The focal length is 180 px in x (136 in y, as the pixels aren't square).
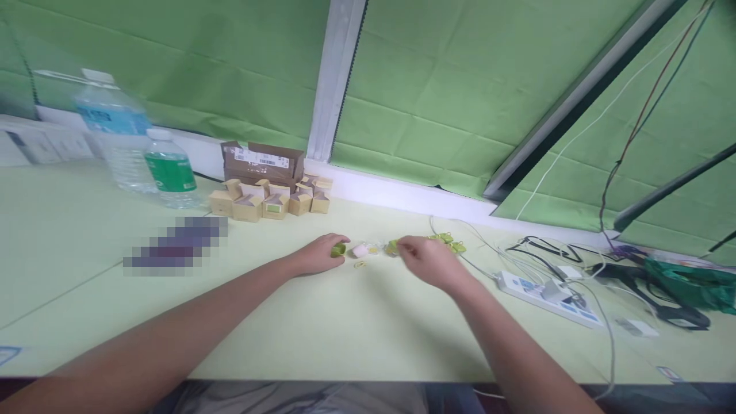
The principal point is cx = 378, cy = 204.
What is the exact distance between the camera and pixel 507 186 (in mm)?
802

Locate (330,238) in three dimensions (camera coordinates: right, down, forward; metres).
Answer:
(-0.104, 0.097, 0.400)

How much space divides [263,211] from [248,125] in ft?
1.53

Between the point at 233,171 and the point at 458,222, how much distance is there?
0.81 meters

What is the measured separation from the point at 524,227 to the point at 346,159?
90.7 centimetres

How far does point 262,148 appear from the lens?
55.8 centimetres

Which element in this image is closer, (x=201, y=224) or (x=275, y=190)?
(x=201, y=224)

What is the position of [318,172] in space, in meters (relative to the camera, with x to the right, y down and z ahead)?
(-0.231, -0.167, 0.713)

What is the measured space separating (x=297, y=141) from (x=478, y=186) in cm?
79.5

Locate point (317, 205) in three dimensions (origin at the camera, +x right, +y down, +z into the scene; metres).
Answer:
(-0.190, 0.001, 0.577)

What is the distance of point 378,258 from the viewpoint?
0.46 m

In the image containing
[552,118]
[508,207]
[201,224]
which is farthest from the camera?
[508,207]

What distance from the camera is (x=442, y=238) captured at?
568mm

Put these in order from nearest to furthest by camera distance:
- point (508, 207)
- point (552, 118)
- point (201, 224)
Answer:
point (201, 224), point (552, 118), point (508, 207)

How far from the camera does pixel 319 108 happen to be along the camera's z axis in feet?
1.93

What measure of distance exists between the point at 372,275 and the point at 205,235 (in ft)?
1.24

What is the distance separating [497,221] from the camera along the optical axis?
847mm

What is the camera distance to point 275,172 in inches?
19.61

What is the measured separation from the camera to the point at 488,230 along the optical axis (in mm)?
783

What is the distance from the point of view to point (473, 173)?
2.674ft

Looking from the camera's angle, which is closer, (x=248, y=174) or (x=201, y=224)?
(x=201, y=224)

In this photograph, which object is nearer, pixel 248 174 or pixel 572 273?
pixel 248 174

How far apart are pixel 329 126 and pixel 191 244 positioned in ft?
1.85
